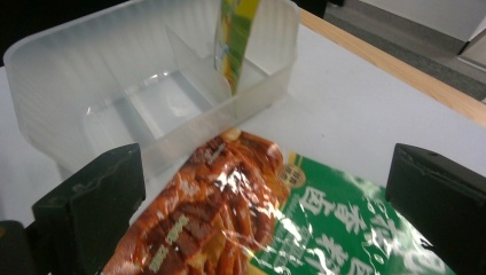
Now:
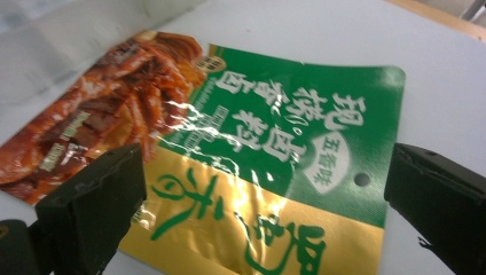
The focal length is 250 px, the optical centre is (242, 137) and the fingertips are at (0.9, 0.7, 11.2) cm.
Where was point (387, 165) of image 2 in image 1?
out of view
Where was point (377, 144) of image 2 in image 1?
out of view
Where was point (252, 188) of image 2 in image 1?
out of view
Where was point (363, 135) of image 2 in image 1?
out of view
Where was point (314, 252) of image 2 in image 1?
out of view
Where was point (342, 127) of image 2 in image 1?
[422, 270]
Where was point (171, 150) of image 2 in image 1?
[261, 270]
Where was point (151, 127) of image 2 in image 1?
[243, 242]
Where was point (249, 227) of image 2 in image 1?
out of view
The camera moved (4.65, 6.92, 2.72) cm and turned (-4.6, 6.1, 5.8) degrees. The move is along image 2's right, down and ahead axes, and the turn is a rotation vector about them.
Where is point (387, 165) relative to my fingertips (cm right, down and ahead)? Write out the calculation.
In image 1: out of view, so can't triangulate
Depth by eye ≈ 14.1 cm
Right of the camera = (x − centre x) × depth ÷ focal length = (387 − 242) × 14.1 ÷ 250 = 8.2 cm
Down from the camera = (y − centre y) × depth ÷ focal length = (165 − 137) × 14.1 ÷ 250 = 1.6 cm
From the fingertips = (right, down, depth) − fingertips = (8.2, 1.6, 14.1) − (0.9, 0.7, 11.2) = (7.3, 0.9, 2.9) cm
Between the fingers? no
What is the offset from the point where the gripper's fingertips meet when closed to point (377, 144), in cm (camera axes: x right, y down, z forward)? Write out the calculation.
In image 1: out of view, so can't triangulate
Depth by eye ≈ 14.8 cm
Right of the camera = (x − centre x) × depth ÷ focal length = (377 − 242) × 14.8 ÷ 250 = 8.0 cm
Down from the camera = (y − centre y) × depth ÷ focal length = (144 − 137) × 14.8 ÷ 250 = 0.4 cm
From the fingertips = (right, down, depth) − fingertips = (8.0, 0.4, 14.8) − (0.9, 0.7, 11.2) = (7.1, -0.3, 3.6) cm
Between the fingers? no
